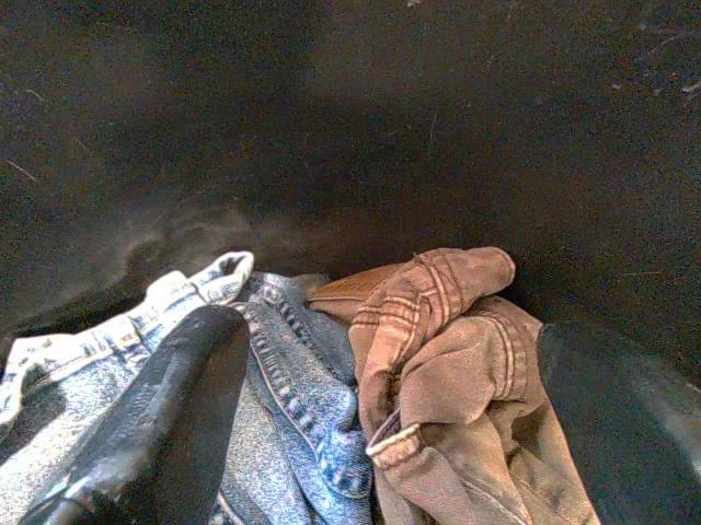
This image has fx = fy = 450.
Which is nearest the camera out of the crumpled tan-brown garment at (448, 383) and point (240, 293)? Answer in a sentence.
Comparing how far the crumpled tan-brown garment at (448, 383) and point (240, 293) are from the camera, the nearer is the crumpled tan-brown garment at (448, 383).
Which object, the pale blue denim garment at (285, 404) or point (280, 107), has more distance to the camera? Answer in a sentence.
Looking at the pale blue denim garment at (285, 404) and point (280, 107), the one further back is the pale blue denim garment at (285, 404).
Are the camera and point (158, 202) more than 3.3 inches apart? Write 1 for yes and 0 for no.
1
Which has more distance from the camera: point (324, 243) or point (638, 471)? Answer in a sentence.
Given point (638, 471) and point (324, 243), the farther one from the lens is point (324, 243).
